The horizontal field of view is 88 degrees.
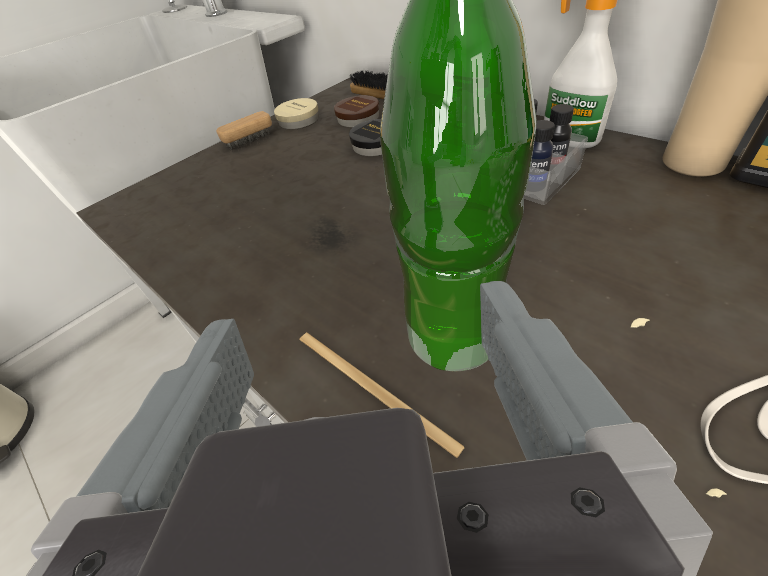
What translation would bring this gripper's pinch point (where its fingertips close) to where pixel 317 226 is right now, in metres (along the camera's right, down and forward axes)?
(-0.076, -0.096, 0.351)

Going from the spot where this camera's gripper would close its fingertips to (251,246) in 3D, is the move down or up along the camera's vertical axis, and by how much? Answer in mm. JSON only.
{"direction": "up", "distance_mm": 69}

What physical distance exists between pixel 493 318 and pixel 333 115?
0.71m

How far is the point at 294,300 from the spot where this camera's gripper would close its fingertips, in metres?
0.28

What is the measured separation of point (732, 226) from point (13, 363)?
1.85m

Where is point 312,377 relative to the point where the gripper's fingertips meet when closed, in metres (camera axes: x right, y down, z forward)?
(-0.055, 0.063, 0.195)

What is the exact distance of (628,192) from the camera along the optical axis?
1.576ft

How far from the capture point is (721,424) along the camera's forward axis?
0.28 meters

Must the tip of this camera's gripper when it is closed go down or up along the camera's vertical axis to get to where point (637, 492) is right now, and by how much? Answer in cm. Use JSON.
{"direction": "down", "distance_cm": 2.0}

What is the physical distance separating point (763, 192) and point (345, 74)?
0.77 metres

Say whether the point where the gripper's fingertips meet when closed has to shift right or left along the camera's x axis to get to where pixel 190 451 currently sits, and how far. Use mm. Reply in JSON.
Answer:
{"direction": "left", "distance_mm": 45}

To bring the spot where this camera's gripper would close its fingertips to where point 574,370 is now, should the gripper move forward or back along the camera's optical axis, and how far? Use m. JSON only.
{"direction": "back", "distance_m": 0.057}

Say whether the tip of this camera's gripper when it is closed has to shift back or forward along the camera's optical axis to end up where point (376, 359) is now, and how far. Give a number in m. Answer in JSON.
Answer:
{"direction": "forward", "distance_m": 0.200}

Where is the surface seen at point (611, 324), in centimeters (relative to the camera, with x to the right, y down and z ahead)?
(20.3, 3.2, 35.3)

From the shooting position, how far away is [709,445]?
10.67 inches

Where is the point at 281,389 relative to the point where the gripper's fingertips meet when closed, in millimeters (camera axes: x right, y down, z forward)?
(-81, 72, 191)

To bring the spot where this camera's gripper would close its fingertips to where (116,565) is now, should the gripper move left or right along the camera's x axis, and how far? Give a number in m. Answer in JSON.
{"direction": "left", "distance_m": 0.033}

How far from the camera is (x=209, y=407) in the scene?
0.12 meters

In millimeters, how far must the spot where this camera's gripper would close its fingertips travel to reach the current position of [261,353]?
250

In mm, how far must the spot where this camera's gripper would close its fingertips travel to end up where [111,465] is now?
88
